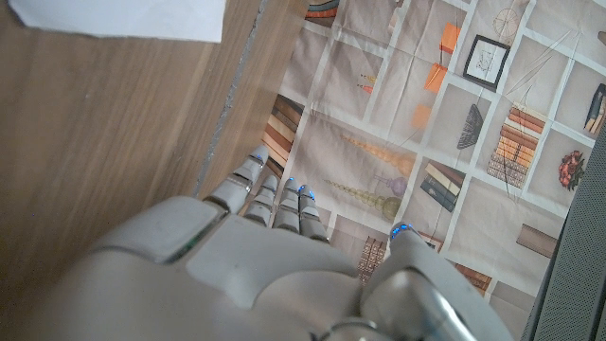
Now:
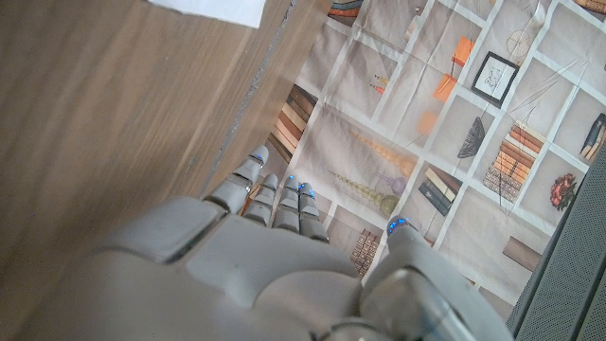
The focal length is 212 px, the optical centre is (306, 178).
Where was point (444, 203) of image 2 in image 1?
[449, 198]
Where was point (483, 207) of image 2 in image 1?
[490, 198]
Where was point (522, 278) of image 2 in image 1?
[540, 266]
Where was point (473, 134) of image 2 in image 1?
[471, 123]
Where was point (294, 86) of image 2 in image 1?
[277, 96]
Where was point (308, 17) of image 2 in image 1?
[282, 23]
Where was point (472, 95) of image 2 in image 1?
[465, 82]
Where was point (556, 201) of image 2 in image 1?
[565, 181]
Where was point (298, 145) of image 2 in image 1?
[289, 157]
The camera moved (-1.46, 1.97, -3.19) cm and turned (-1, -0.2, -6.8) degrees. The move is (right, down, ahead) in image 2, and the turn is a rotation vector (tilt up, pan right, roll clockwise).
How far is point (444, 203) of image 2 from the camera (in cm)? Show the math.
In image 1: (449, 198)
Lens distortion: small
Corrected for the turn = (449, 198) rotated by (1, 0.2, 6.8) degrees = (447, 211)
Shift in y = 211 - 203 = 8 px, too small to triangulate
Depth ≈ 58.5 cm
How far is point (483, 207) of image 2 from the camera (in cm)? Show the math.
In image 1: (490, 198)
Lens distortion: small
Corrected for the turn = (490, 198) rotated by (1, 0.2, 6.8) degrees = (487, 216)
Shift in y = 216 - 207 = 9 px, too small to triangulate
Depth ≈ 58.8 cm
